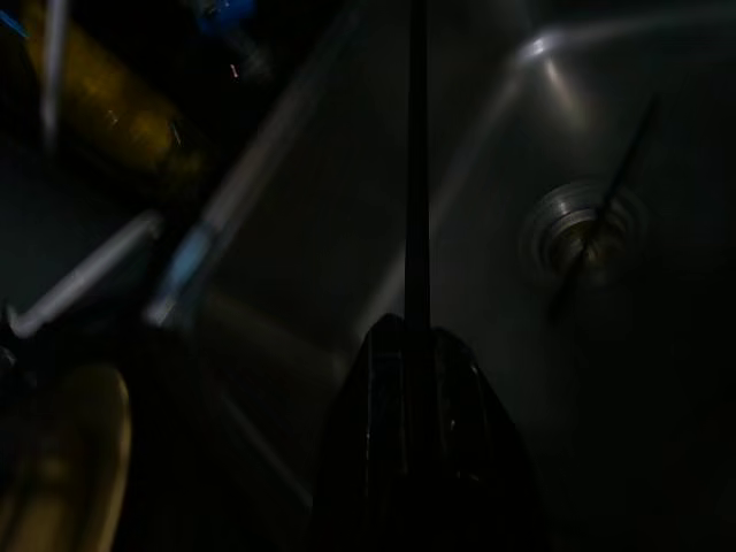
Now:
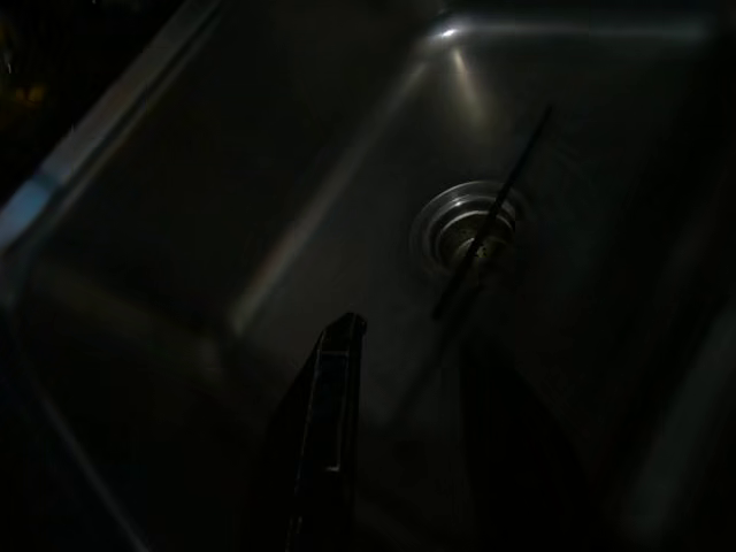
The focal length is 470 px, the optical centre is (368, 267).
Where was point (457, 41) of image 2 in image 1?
[548, 53]
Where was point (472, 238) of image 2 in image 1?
[580, 242]
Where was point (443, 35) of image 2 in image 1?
[533, 49]
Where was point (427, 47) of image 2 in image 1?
[518, 63]
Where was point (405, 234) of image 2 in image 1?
[510, 243]
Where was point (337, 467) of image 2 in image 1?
on the gripper
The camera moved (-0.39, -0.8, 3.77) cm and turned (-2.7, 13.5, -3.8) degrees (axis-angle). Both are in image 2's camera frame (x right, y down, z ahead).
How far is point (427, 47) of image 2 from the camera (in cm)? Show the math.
In image 1: (518, 63)
Lens distortion: small
With the camera's turn undone = (518, 63) rotated by (2.7, -13.5, 3.8) degrees = (418, 53)
Shift in x = 418 − 427 = -9 px, too small to triangulate
Depth by eye ≈ 47.4 cm
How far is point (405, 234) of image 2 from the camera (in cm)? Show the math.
In image 1: (510, 243)
Lens distortion: small
With the camera's turn undone = (510, 243) rotated by (2.7, -13.5, 3.8) degrees = (397, 228)
Shift in x = 397 − 405 = -8 px, too small to triangulate
Depth by eye ≈ 41.1 cm
